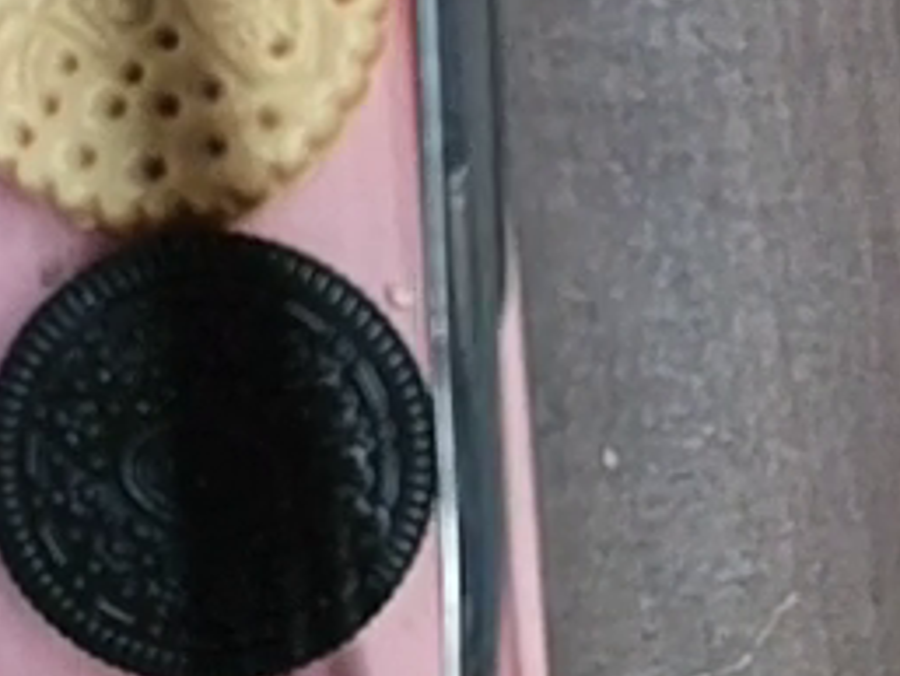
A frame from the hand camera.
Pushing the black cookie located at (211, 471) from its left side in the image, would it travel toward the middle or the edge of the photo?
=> The middle.
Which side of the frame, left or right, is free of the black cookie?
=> Right.
